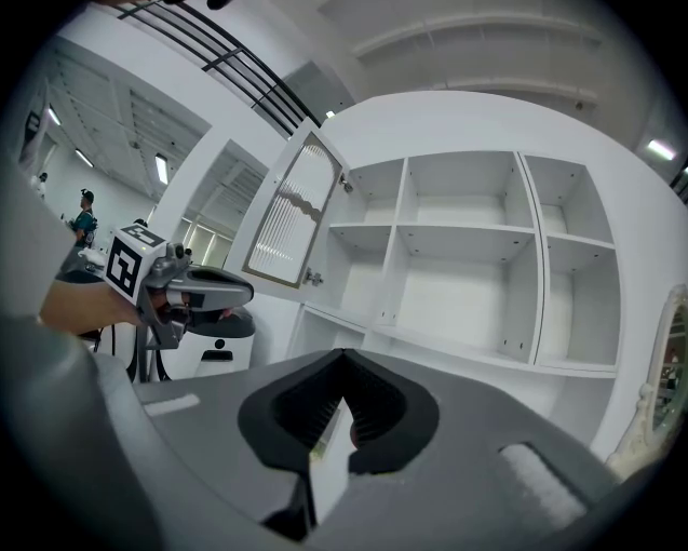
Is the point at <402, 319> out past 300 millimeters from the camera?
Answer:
yes
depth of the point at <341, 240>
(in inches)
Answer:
27.8 inches
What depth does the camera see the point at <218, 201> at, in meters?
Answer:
2.509 meters
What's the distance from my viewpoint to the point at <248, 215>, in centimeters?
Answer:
38.7 centimeters
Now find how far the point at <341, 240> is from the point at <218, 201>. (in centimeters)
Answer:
324.5 centimeters
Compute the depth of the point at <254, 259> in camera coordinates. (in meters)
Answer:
0.418 meters
